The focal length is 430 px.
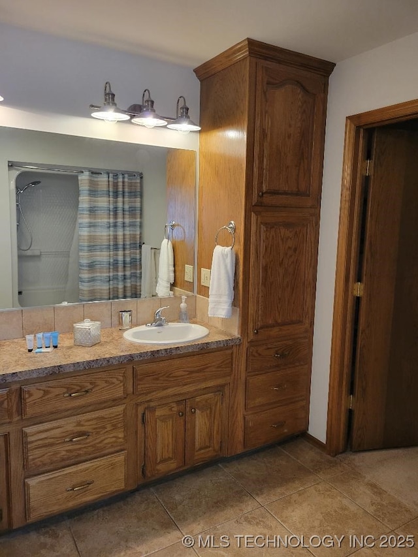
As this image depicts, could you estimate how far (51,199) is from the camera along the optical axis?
7.52ft

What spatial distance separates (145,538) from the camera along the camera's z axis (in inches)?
77.5

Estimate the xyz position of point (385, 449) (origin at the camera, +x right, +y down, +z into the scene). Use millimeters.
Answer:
(1139, 1104, 2766)

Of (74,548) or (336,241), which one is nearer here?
(74,548)

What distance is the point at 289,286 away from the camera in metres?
2.59

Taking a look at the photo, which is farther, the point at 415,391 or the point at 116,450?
the point at 415,391

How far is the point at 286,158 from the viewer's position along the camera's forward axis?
2.47 m

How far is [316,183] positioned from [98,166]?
1.29 m

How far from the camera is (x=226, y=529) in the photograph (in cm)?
204

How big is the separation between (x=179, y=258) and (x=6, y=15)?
1528 millimetres

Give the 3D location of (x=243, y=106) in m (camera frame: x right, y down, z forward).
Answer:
(0.19, -0.94, 2.33)

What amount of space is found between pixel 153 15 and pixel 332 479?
102 inches

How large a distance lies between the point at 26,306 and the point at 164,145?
1.23 m

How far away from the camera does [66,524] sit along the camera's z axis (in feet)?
6.70

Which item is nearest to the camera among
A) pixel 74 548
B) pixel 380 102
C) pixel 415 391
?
pixel 74 548

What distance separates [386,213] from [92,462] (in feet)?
6.93

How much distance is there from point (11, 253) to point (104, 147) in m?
0.77

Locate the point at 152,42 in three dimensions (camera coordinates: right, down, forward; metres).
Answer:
(-0.30, -1.24, 2.25)

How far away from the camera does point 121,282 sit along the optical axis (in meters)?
2.54

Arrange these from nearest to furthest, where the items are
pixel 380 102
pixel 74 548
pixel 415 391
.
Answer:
pixel 74 548 < pixel 380 102 < pixel 415 391

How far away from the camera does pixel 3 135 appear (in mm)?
2150

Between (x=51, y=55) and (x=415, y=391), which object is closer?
(x=51, y=55)

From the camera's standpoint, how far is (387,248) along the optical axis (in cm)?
259
